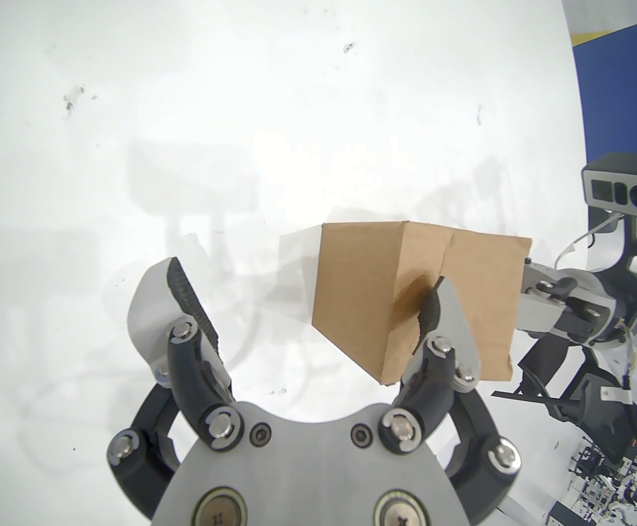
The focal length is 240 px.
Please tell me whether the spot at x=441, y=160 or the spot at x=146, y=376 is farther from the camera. the spot at x=441, y=160
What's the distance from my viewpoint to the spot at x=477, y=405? 3.0 in
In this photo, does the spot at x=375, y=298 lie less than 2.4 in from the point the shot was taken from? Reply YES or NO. NO
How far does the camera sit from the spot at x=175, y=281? 3.5 in
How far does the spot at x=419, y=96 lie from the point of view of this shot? 7.7 in
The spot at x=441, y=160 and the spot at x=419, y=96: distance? 2.3 in
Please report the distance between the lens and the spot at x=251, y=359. 6.7 in
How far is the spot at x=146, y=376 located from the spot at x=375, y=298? 5.7 in
